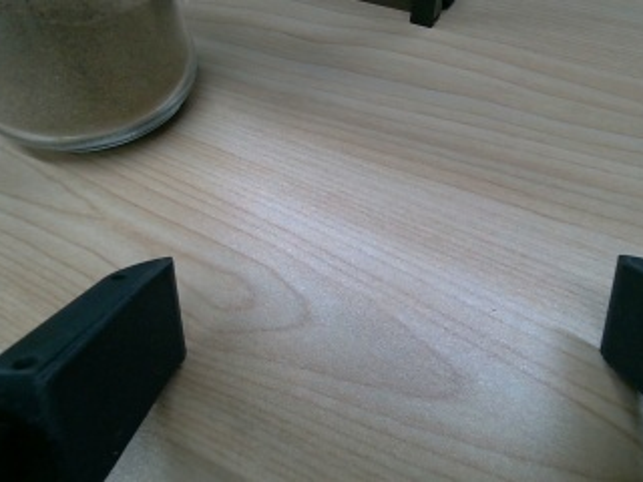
For this image, determine the depth of the white-lidded jar at (65, 69). 0.141 m.
Distance of the white-lidded jar at (65, 69) relative to the point at (607, 129)? 0.194 m.
what is distance of the point at (607, 129) to the camera 0.164 m.
Let me know the depth of the point at (412, 141). 0.165 m.
Which one is farther, camera-wise: the point at (370, 246) or the point at (360, 21)? The point at (360, 21).
